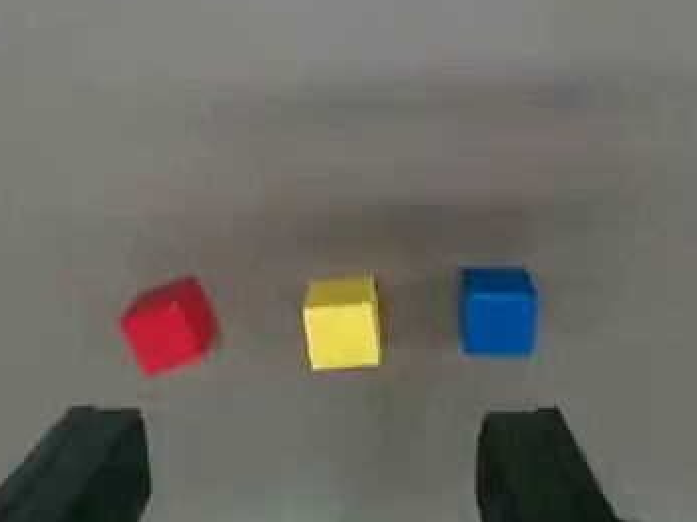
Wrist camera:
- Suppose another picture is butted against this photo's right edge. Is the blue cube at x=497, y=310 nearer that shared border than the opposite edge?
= yes
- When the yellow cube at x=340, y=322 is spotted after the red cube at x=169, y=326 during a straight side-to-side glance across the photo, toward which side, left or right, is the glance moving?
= right
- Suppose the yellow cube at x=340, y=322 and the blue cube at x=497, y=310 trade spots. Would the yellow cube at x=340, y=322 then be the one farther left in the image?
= no
